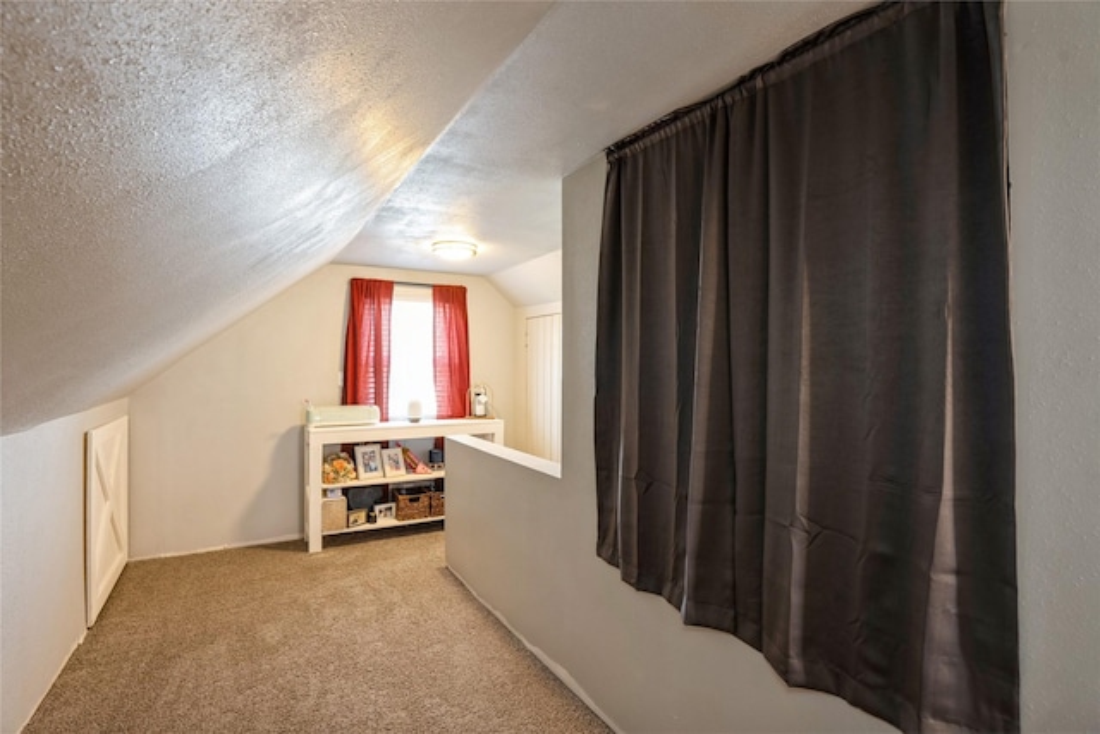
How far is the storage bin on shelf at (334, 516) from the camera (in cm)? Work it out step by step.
Edges: (334, 497), (334, 531)
Actual size ≈ 24.8 cm
Size in the image = 531 − 497 = 34 px
Focal length ≈ 500 px
Depth = focal length × actual size ÷ size in the image = 500 × 24.8 ÷ 34 = 364.7 cm
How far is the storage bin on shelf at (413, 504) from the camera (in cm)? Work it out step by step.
Edges: (395, 503), (431, 503)
Actual size ≈ 28.4 cm
Size in the image = 431 − 395 = 36 px
Depth = focal length × actual size ÷ size in the image = 500 × 28.4 ÷ 36 = 394.4 cm
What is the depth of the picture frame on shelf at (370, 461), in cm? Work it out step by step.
Edges: (369, 443), (369, 479)
Actual size ≈ 27.4 cm
Size in the image = 479 − 443 = 36 px
Depth = focal length × actual size ÷ size in the image = 500 × 27.4 ÷ 36 = 380.6 cm
